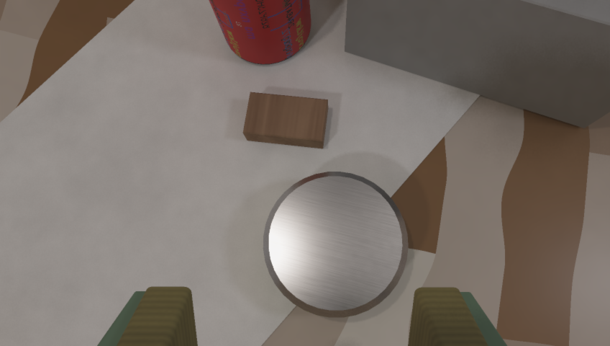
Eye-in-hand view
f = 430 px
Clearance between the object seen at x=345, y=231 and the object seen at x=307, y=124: 2.5 cm
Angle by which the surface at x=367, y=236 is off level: 0 degrees
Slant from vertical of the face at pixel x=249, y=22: 0 degrees
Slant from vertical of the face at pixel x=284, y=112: 90 degrees
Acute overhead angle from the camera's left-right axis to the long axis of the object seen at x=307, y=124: 8 degrees
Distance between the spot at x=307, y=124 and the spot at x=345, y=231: 7.9 cm
